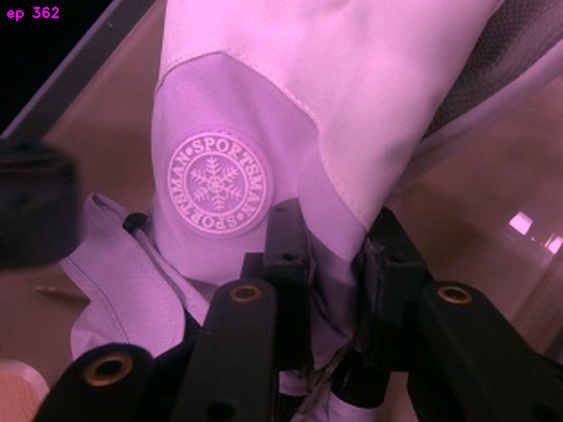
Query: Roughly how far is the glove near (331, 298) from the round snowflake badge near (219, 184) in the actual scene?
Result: 1.4 inches.
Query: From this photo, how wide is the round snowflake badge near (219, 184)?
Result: 0.9 inches.
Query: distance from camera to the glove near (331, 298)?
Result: 3.4 inches.
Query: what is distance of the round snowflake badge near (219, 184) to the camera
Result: 3.5 inches.
